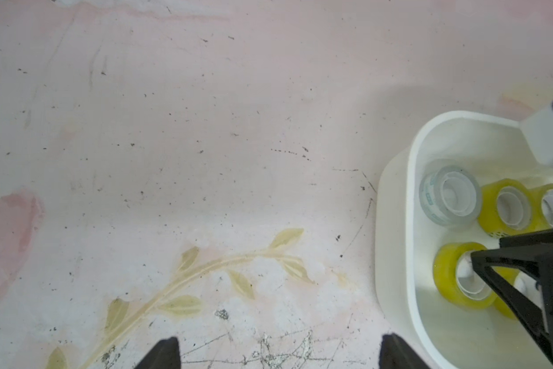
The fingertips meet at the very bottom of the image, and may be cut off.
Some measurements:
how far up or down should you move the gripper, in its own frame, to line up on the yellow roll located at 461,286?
0.089 m down
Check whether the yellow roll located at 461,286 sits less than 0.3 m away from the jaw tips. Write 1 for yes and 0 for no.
1
